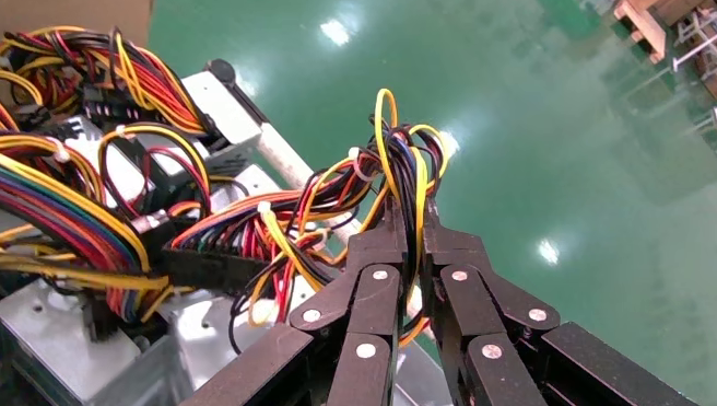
Query: From the spot at column 517, row 176, how far is the spot at column 573, row 181 in m?
Result: 0.56 meters.
Query: Determine whether the spot at column 185, row 199 or the spot at column 427, row 116 is closer to the camera.
Result: The spot at column 185, row 199.
Query: the spot at column 34, row 72 vs the spot at column 517, row 176, which is further away
Result: The spot at column 517, row 176.
